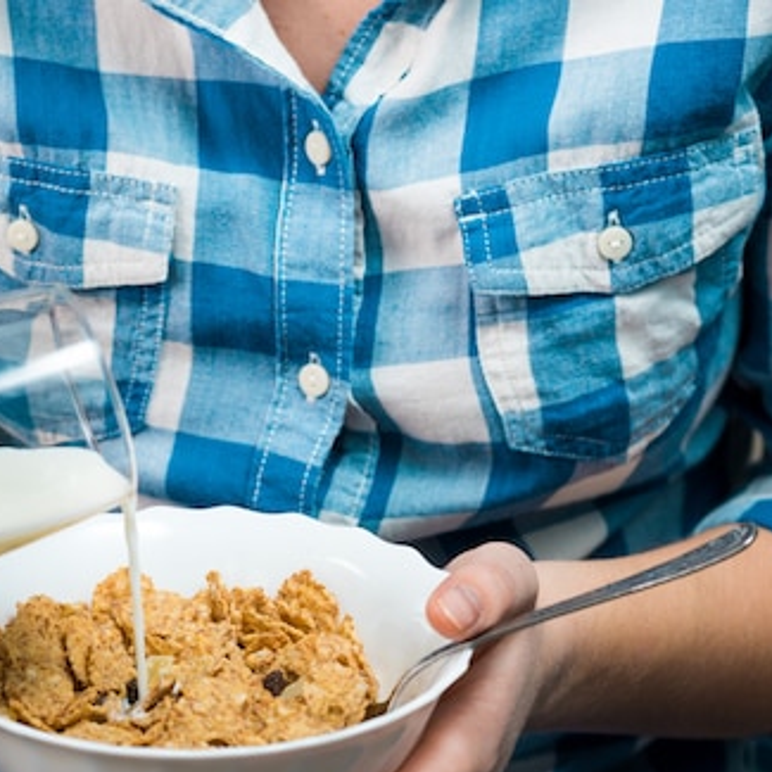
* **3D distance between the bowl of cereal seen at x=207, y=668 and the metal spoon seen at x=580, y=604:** 11.7 cm
